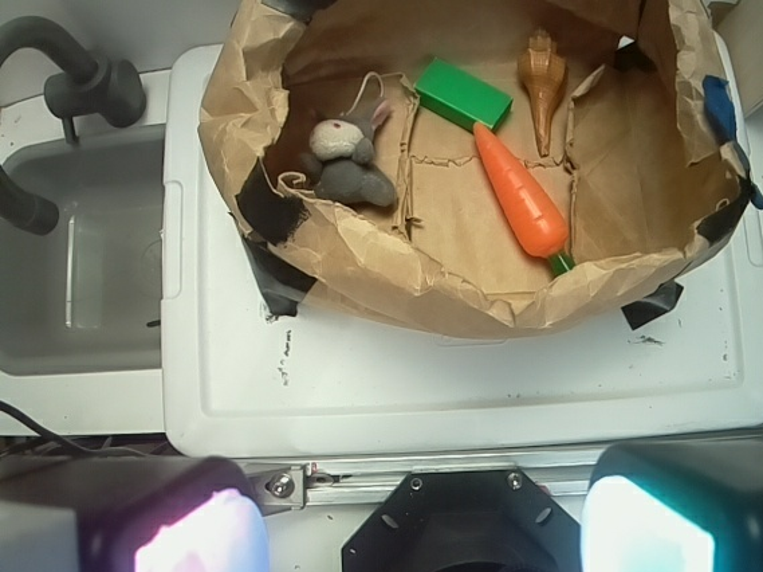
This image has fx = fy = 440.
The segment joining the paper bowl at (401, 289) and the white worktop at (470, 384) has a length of 13.1 cm.
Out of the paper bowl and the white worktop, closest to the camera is the paper bowl.
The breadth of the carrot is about 2.6 cm.
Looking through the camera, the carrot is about 26.6 cm away.
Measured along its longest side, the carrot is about 9.8 cm.
